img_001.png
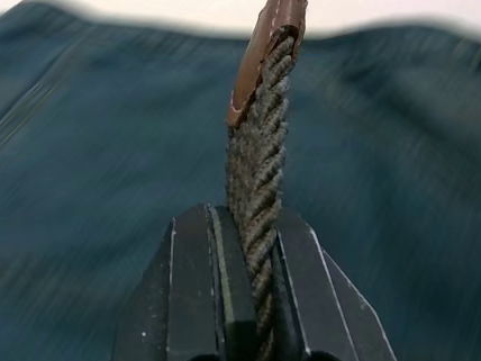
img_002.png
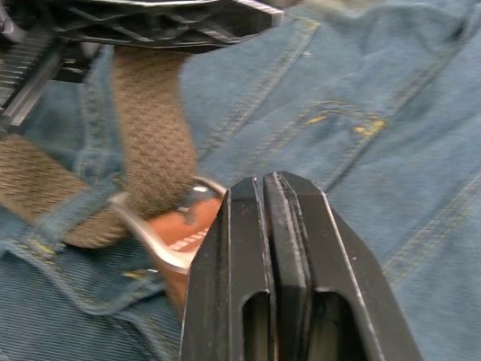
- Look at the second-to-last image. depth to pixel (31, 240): 14cm
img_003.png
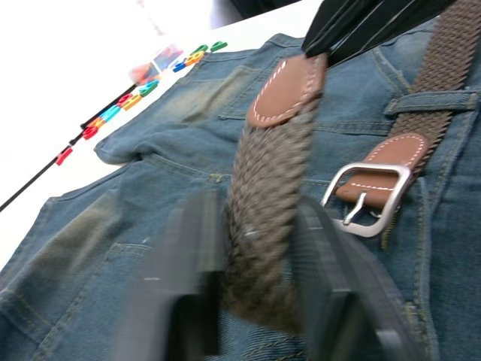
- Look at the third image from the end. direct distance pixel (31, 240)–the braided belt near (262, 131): 10cm
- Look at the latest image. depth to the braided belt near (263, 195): 8cm
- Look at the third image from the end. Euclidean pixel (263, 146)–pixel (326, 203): 8cm
